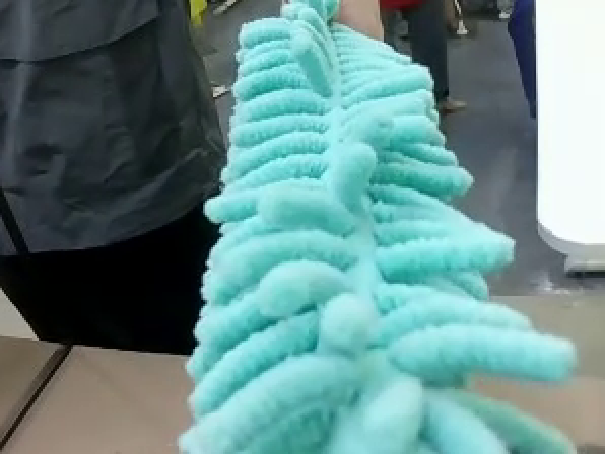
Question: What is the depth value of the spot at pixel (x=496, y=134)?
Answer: 2.45m

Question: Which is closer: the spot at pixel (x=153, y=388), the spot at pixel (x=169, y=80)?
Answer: the spot at pixel (x=153, y=388)

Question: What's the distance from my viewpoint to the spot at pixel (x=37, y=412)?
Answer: 0.50m

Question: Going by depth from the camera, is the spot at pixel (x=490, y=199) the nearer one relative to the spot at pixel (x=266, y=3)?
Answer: yes

